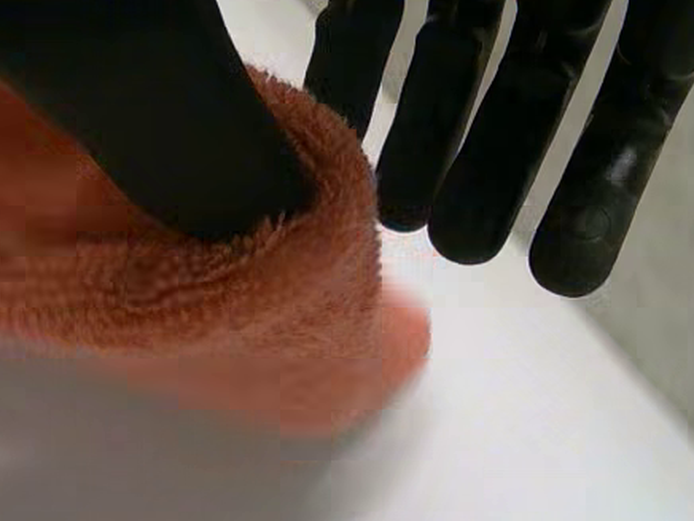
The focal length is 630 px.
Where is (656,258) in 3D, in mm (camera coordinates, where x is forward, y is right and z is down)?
(568, 288, -2)

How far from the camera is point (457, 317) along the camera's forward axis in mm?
461

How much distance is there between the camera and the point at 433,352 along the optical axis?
0.412m

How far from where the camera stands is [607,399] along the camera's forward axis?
1.673 feet

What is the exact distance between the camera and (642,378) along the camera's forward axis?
0.575 metres

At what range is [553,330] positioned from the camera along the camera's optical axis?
53.6 centimetres

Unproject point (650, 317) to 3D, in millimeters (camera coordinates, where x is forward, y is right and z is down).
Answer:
(575, 286, 54)

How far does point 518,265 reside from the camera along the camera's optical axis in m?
0.565

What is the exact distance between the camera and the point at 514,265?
0.561 metres

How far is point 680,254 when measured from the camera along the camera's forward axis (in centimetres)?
55.7

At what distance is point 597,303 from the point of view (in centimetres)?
59.9

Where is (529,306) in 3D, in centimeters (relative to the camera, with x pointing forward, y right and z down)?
(53.6, 15.8, 4.0)
